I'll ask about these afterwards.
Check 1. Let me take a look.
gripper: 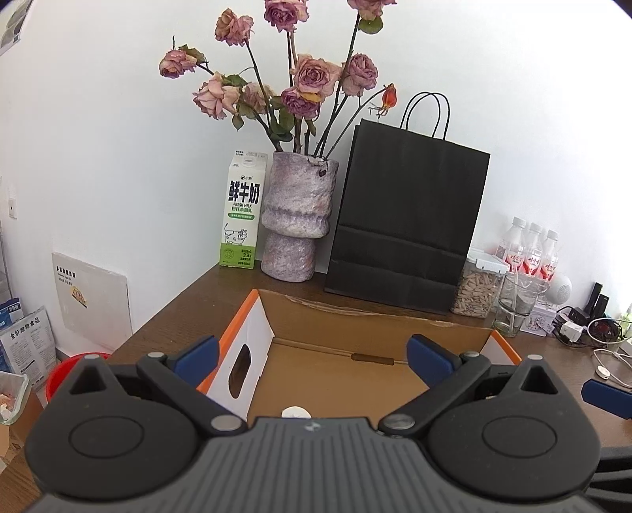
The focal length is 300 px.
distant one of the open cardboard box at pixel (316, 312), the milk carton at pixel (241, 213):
The milk carton
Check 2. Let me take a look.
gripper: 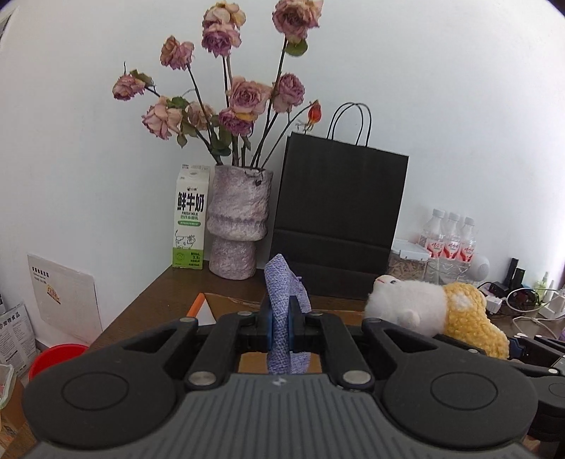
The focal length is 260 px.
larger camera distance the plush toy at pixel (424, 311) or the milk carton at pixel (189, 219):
The milk carton
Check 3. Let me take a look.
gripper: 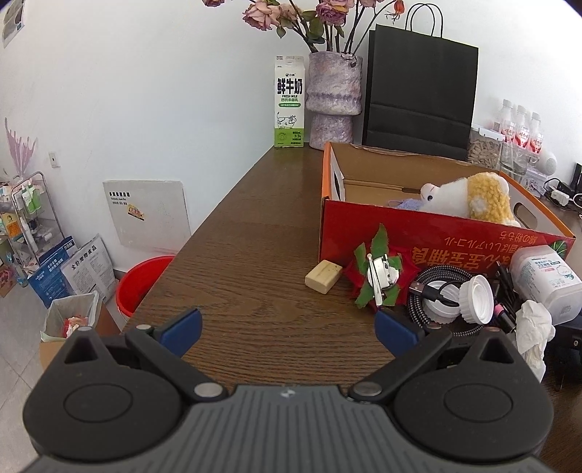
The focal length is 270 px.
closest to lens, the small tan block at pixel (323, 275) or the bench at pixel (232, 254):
The small tan block
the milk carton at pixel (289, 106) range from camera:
591 millimeters
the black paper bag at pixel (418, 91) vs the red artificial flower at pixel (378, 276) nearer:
The red artificial flower
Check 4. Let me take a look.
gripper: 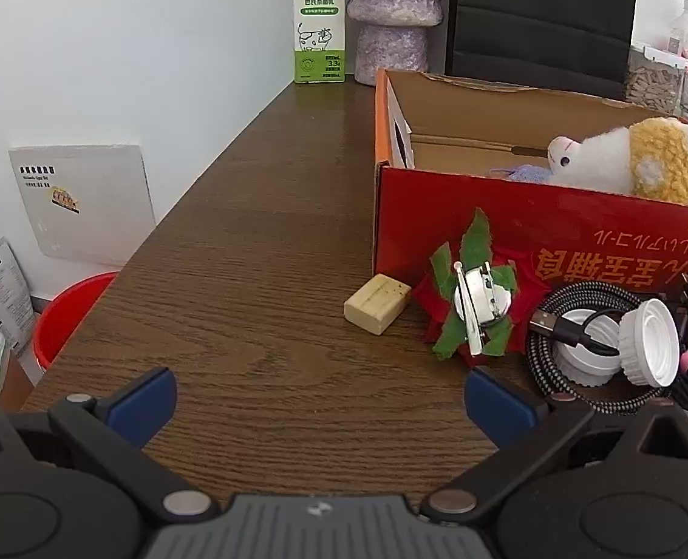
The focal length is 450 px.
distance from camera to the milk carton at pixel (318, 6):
545 millimeters
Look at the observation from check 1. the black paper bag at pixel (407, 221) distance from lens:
514 millimeters
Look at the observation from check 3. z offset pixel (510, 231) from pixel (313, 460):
169 millimeters
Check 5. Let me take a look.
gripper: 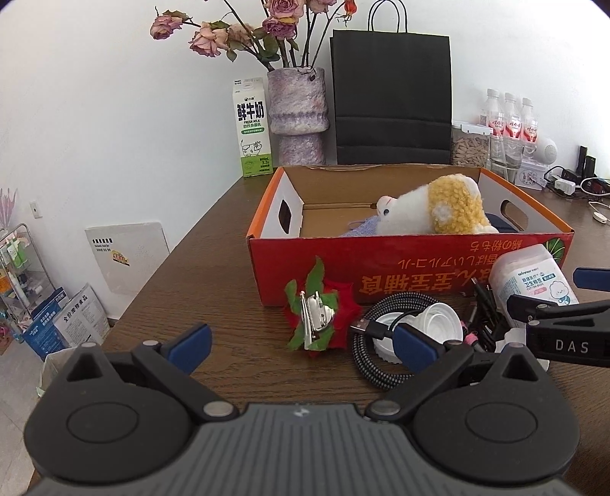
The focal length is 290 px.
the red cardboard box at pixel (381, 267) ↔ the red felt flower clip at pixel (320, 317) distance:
66 millimeters
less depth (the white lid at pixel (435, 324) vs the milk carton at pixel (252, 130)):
The white lid
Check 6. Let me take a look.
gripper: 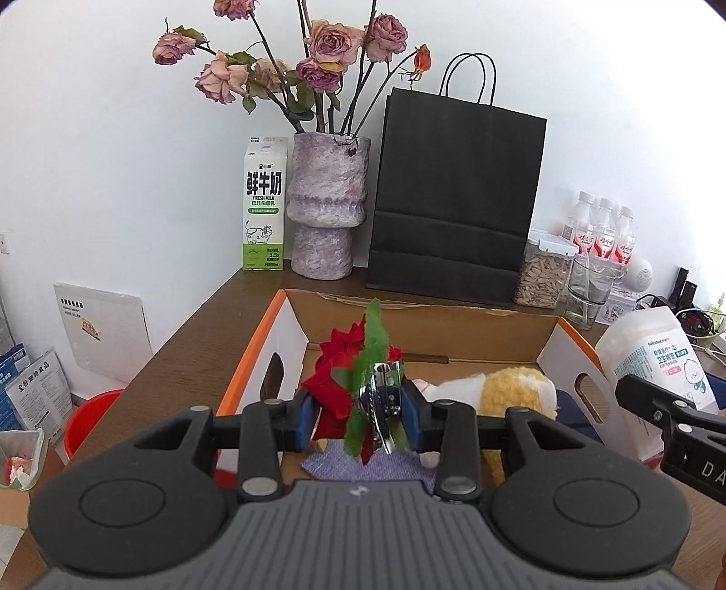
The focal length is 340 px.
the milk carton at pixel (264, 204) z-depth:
541 millimeters
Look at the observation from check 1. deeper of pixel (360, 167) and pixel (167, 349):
Pixel (360, 167)
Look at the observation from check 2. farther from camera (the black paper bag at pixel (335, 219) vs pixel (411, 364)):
The black paper bag at pixel (335, 219)
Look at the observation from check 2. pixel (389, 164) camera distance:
497 millimeters
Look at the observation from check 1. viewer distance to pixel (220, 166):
632 millimeters
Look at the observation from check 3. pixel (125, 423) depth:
40 millimeters
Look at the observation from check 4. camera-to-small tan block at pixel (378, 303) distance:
225 millimeters
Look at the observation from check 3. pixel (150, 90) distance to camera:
702 millimeters
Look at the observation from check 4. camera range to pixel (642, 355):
166 millimeters
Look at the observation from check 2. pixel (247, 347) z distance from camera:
95 millimeters
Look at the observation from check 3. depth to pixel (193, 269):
265 millimeters
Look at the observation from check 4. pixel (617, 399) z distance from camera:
187 millimeters
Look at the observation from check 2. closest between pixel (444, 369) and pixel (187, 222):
Pixel (444, 369)
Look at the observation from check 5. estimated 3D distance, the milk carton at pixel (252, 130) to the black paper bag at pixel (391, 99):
314 millimeters
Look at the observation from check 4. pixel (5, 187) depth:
956 millimeters
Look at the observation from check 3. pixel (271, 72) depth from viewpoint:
632 millimeters
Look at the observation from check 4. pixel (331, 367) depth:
208 millimeters
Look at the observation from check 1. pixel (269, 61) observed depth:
540 millimeters
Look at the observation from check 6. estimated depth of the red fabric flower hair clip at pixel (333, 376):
133 millimeters
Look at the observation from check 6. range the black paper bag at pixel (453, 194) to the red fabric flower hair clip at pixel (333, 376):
443 millimeters
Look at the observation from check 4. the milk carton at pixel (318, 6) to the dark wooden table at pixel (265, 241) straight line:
435 millimeters
